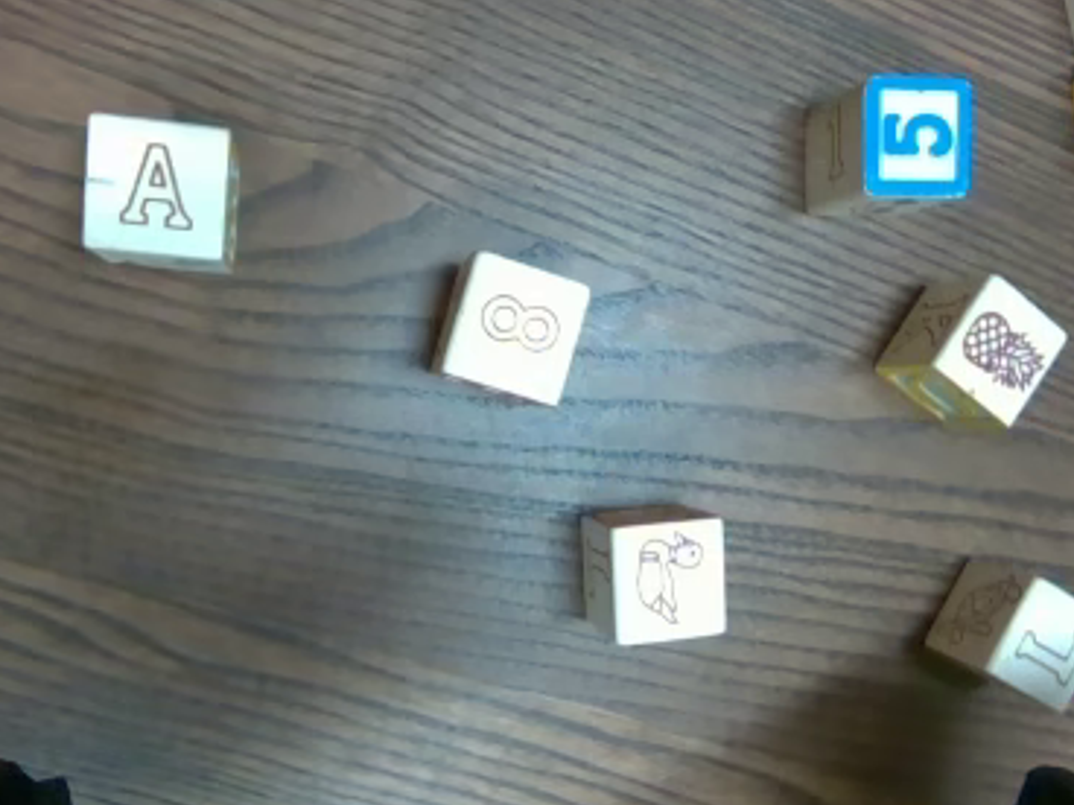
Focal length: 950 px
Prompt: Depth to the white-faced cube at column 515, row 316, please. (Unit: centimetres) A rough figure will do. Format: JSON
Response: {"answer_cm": 23}

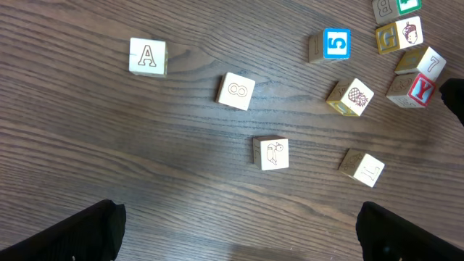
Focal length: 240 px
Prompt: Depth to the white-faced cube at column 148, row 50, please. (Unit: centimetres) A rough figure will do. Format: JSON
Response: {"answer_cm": 21}

